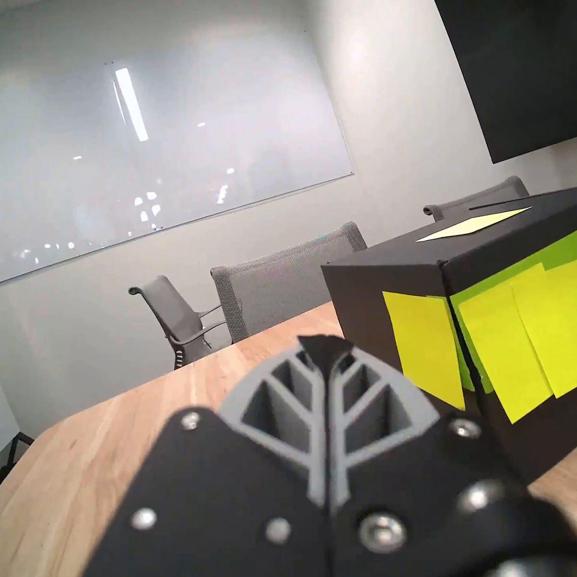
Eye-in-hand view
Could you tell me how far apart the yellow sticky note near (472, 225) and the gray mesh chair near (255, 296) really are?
It's about 777 millimeters.

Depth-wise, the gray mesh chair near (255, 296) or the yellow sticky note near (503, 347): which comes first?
The yellow sticky note is the nearer one.

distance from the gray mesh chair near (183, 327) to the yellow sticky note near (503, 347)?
They're about 1632 millimeters apart.

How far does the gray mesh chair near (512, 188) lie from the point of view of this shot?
Close to 1389 millimeters.

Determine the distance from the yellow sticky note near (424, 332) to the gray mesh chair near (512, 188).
About 1313 millimeters apart.

